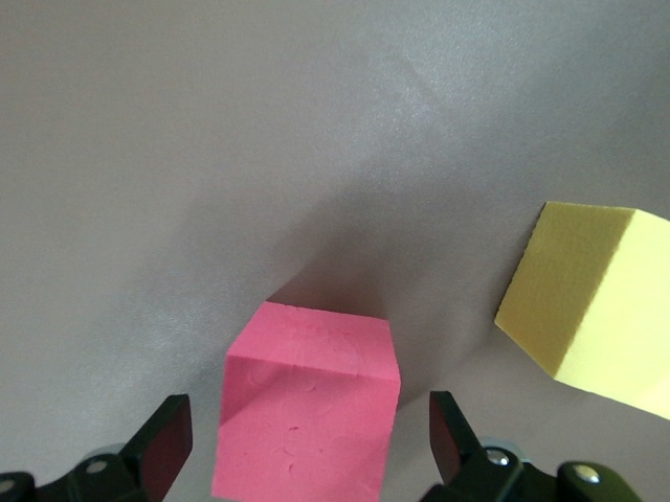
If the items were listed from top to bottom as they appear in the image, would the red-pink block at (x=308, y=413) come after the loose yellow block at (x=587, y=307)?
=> Yes.
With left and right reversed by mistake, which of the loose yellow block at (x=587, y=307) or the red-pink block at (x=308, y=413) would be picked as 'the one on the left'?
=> The loose yellow block.
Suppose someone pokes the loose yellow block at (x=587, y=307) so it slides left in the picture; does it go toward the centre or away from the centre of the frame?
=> Toward the centre.
